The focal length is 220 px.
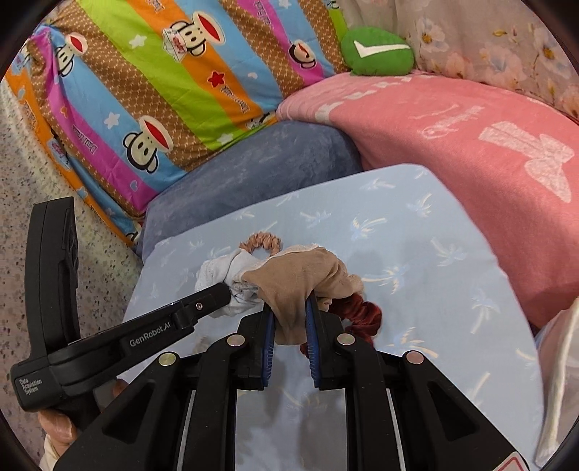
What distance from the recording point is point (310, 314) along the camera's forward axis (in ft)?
0.327

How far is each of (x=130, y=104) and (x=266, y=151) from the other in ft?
1.824

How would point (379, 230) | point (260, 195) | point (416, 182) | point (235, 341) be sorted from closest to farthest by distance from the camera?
1. point (235, 341)
2. point (379, 230)
3. point (416, 182)
4. point (260, 195)

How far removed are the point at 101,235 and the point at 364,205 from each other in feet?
2.922

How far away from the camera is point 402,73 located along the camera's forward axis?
2.328ft

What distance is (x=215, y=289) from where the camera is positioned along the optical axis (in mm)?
154

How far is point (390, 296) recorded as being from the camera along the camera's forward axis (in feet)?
0.728

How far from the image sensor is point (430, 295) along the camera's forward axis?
0.202 metres

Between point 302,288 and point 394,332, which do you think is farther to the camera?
point 394,332

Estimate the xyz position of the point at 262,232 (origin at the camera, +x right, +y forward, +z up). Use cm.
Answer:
(-4.4, 34.2, 1.7)

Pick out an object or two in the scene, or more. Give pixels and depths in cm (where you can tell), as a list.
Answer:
- dark red scrunchie (358,315): 20.3 cm
- speckled floor (28,181)
- striped monkey-print quilt (144,91): 52.1 cm
- grey sock (220,272)
- tan sock (300,283): 12.8 cm

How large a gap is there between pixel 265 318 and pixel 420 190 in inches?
12.80

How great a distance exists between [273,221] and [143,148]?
0.667 m

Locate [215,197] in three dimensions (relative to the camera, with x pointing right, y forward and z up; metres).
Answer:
(-0.203, 0.569, 0.123)

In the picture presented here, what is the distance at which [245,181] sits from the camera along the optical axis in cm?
58.2

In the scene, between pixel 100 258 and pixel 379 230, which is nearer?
pixel 379 230

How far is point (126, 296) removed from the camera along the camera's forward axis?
705 millimetres

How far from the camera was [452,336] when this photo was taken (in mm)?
164
